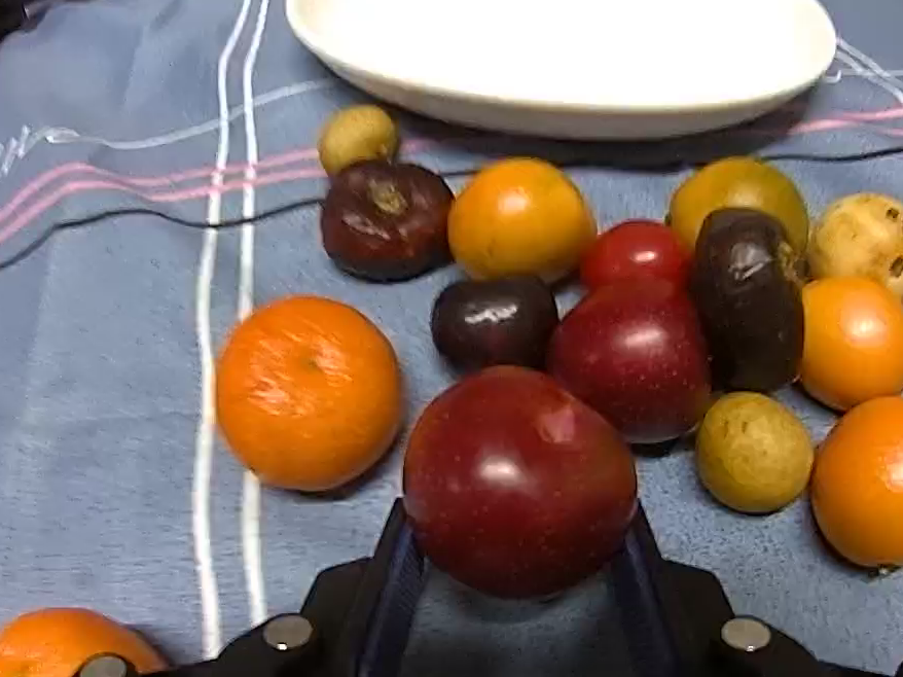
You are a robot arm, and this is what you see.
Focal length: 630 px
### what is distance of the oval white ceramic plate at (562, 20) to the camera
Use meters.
Around 0.278 meters

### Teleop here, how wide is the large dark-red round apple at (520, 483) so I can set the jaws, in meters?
Around 0.037 meters

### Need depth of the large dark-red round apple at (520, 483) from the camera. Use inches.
Around 3.7 inches

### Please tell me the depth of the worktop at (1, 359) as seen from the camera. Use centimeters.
Around 16.0 centimeters

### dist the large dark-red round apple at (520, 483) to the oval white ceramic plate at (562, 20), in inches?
Around 10.2 inches

